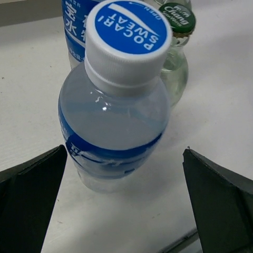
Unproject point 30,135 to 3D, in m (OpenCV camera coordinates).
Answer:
(-0.118, 0.011, 0.256)

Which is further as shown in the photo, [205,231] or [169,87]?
[169,87]

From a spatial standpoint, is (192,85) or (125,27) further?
(192,85)

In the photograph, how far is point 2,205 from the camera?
79 millimetres

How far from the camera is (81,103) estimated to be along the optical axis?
0.10m

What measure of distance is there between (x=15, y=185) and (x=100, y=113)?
47mm

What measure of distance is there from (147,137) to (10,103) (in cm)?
23.6

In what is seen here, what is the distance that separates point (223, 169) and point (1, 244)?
0.10m

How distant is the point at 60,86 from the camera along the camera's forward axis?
29.0 cm

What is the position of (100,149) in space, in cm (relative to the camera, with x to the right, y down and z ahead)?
(-1.2, 1.1, 9.9)

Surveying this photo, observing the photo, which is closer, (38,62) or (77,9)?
(77,9)

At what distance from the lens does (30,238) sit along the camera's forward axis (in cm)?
10.1

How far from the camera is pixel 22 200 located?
3.67 inches

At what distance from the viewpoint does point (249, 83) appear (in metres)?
0.35

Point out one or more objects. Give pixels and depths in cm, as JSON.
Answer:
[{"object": "Pocari Sweat bottle", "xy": [115, 121], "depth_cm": 9.1}]

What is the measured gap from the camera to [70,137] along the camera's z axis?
0.11m

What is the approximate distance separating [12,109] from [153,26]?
9.84 inches

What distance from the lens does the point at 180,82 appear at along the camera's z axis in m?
0.17
